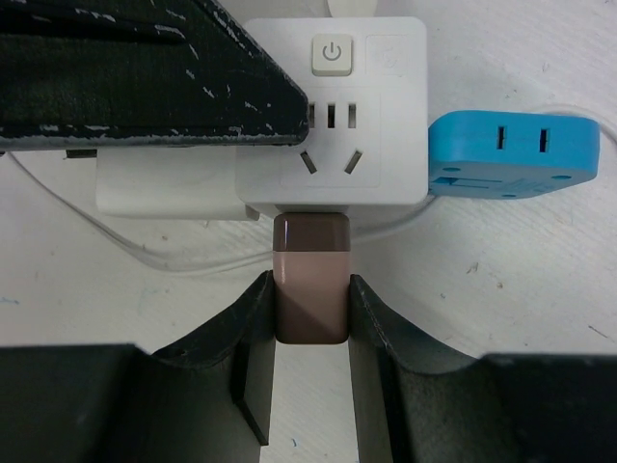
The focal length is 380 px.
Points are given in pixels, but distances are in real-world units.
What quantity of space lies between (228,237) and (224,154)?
87 millimetres

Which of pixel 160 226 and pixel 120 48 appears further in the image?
pixel 160 226

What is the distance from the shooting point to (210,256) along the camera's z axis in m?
0.217

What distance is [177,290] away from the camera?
22.5 cm

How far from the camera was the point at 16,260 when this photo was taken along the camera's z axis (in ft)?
0.825

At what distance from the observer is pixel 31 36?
73 millimetres

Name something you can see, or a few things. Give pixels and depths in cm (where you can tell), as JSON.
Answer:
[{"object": "brown plug", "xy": [310, 253], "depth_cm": 12.6}, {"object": "white socket block", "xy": [371, 116], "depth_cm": 11.3}, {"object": "thin cable", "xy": [145, 256]}, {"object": "blue adapter", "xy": [511, 154], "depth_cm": 11.2}]

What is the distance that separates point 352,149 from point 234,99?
0.037 meters

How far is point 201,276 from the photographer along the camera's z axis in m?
0.220

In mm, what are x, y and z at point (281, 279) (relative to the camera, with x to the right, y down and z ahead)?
(-12, 14, 127)

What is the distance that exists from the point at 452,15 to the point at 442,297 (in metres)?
0.134

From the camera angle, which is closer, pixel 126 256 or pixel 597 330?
pixel 597 330

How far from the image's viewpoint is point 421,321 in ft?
0.637

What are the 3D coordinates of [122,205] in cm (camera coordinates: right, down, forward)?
(-6.9, -1.1, 13.4)

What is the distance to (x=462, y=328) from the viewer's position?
0.190 metres

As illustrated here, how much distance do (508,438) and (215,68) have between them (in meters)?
0.091

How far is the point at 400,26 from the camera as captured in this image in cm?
11.4

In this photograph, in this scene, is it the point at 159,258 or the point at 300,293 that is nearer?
the point at 300,293
